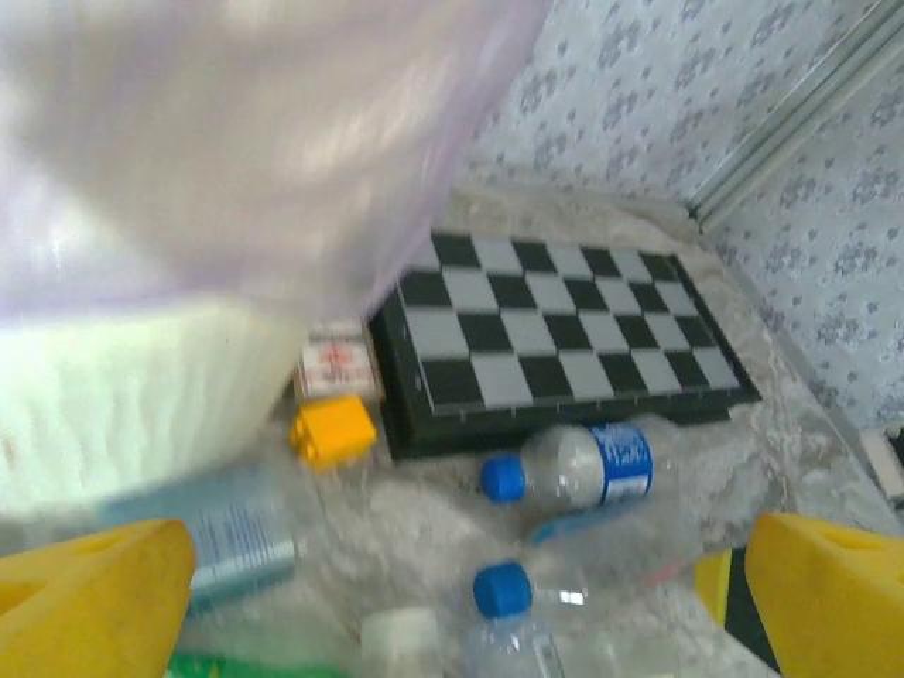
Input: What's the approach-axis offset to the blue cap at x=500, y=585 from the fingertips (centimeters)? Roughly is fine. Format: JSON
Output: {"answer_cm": 15}
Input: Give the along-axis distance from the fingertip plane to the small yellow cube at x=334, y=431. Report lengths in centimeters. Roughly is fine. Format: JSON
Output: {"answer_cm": 21}
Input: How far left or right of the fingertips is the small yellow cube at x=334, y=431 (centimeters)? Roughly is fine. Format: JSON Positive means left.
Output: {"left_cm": 8}
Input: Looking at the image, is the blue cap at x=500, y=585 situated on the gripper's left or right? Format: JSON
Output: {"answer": "right"}
